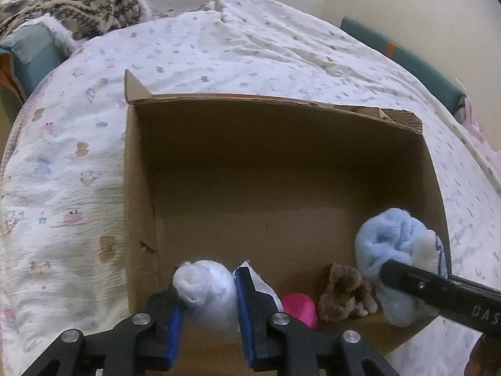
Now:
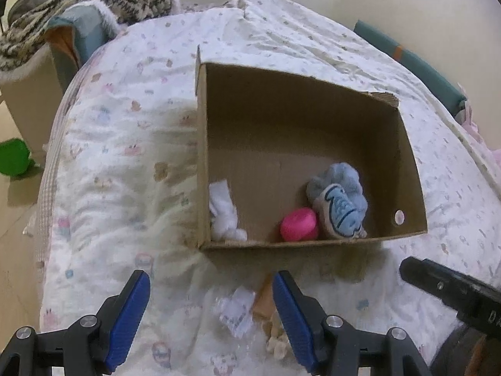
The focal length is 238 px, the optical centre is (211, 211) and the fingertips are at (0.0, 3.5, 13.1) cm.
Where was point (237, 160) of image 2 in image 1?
[207, 228]
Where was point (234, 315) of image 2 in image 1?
out of view
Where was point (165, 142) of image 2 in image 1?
[113, 202]
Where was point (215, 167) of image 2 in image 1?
[175, 243]
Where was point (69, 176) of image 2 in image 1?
[7, 256]
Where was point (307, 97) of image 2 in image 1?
[294, 127]
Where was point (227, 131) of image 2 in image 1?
[183, 185]
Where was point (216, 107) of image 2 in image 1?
[166, 154]
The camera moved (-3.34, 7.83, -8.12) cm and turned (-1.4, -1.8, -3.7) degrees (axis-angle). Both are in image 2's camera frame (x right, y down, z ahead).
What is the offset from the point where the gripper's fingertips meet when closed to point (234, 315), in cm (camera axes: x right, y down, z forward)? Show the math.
Match in image 1: out of view, so can't triangulate
Depth by eye ≈ 21.1 cm
Right of the camera ≈ 2.3 cm
Down from the camera ≈ 9.9 cm
Offset = (right, down, depth) - fingertips = (2.3, 9.9, 21.1) - (0.0, 3.5, 13.1) = (2.3, 6.4, 8.0) cm
If I closed now, would that point be between the fingertips? no
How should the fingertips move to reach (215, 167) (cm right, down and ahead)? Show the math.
Match in image 1: (175, 243)
Lens distortion: small
Corrected for the turn = (175, 243) rotated by (1.4, 1.8, 3.7) degrees = (181, 235)
Parallax in y = 235 - 167 = 68 px
Pixels from centre = 235 - 211 = 24 px
Depth = (focal length × move down - pixels from centre × move ahead) / parallax = (238 × 7.83 - 24 × (-8.12)) / 68 = (1863.54 - (-194.88)) / 68 = 2058.42 / 68 = 30.3 cm
Right of the camera = (x - centre x) × depth / focal length = (215 - 211) × 30.3 / 238 = 0.5 cm
Down from the camera = (y - centre y) × depth / focal length = (167 - 211) × 30.3 / 238 = -5.6 cm
Offset = (right, down, depth) - fingertips = (0.5, -5.6, 30.3) - (0.0, 3.5, 13.1) = (0.5, -9.1, 17.2) cm
If I closed now, would that point be between the fingertips? no
